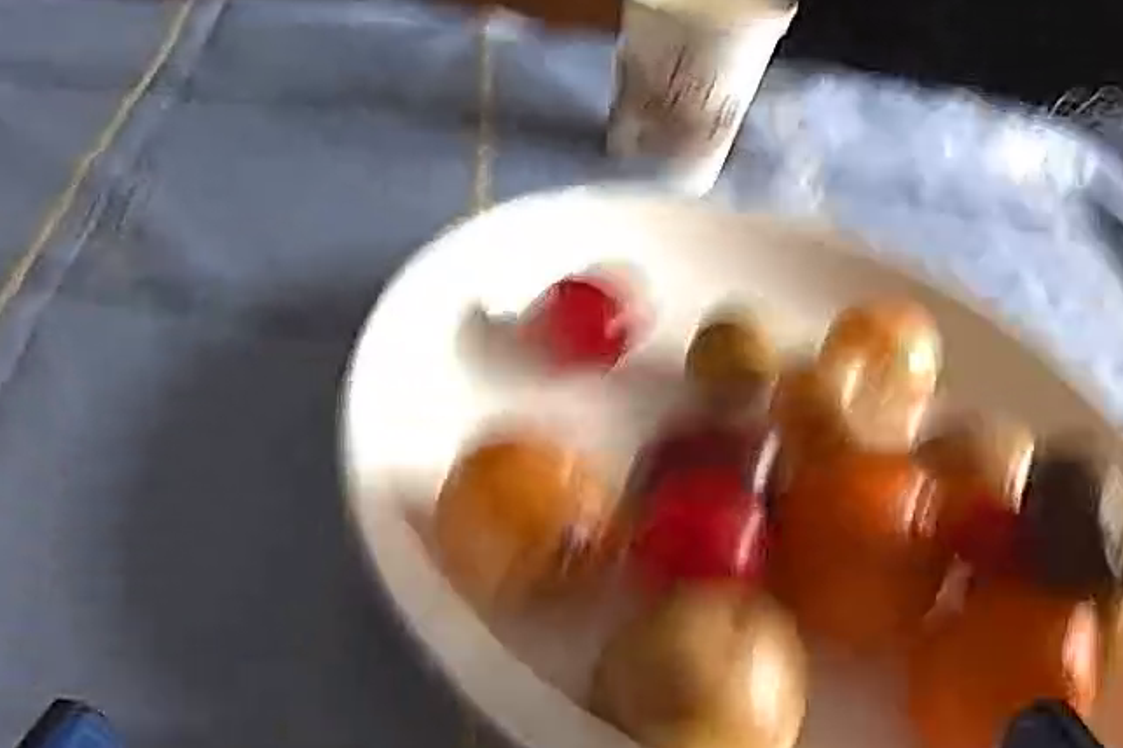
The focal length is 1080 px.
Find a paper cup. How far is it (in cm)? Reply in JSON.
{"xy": [704, 23], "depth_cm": 40.9}
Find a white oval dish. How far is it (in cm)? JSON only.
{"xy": [432, 346], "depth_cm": 29.6}
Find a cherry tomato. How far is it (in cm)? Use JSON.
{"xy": [587, 324], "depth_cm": 32.9}
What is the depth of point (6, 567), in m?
0.24
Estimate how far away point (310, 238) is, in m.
0.37
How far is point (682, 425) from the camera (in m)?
0.27
